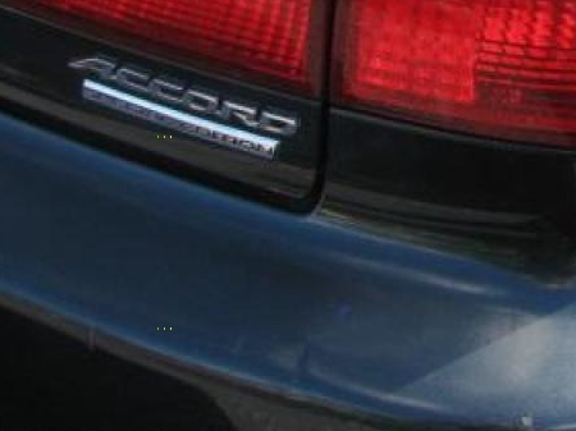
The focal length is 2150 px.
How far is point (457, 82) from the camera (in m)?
1.34
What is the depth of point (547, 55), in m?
1.34
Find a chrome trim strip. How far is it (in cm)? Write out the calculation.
Location: (179, 120)
Opposite edges: (83, 90), (275, 151)
Size in the image = √((275 − 83)² + (151 − 90)²) = 201 px
Real size ≈ 13.0 cm
Distance = focal length × real size ÷ size in the image = 2150 × 13.0 ÷ 201 = 139.1 cm
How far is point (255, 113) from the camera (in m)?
1.37
